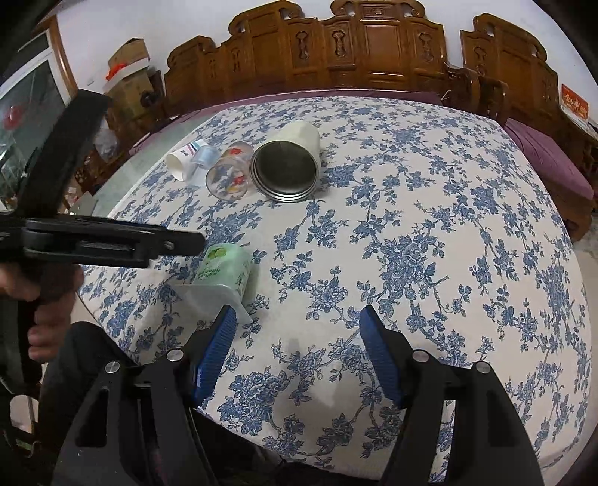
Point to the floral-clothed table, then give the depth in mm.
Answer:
(430, 232), 237 mm

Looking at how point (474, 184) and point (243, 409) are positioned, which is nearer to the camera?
point (243, 409)

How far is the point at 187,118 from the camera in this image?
1.331 metres

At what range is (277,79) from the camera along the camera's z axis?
1.142m

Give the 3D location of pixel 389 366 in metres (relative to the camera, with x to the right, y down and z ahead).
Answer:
(0.036, 0.045, 0.078)

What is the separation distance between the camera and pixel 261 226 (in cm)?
29.3

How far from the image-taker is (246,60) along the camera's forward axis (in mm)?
1099

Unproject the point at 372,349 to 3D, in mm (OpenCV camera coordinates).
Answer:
(35, 46, 99)

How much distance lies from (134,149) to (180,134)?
973 mm

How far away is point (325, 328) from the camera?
197 millimetres

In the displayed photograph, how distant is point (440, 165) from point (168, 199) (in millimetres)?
499

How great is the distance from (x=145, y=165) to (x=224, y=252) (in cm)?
65.2

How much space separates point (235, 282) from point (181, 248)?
61mm

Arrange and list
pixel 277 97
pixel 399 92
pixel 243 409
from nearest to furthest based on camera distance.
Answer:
pixel 243 409, pixel 399 92, pixel 277 97

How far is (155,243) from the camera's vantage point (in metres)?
0.117

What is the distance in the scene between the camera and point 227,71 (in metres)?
1.194

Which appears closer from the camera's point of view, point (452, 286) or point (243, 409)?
point (243, 409)

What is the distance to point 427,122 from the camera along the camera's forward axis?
41.7 cm
